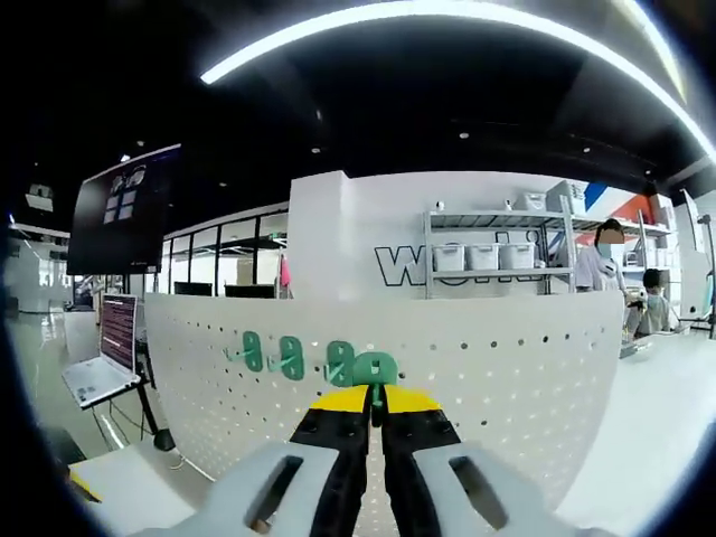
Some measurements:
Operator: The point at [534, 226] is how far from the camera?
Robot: Roughly 235.6 cm.
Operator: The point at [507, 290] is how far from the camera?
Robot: Roughly 239.5 cm.
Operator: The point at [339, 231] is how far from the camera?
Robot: Roughly 264.3 cm.
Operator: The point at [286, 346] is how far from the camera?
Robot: Roughly 20.9 cm.
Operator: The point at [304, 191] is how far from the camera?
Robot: Roughly 279.8 cm.
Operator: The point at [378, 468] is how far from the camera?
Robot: Roughly 18.4 cm.
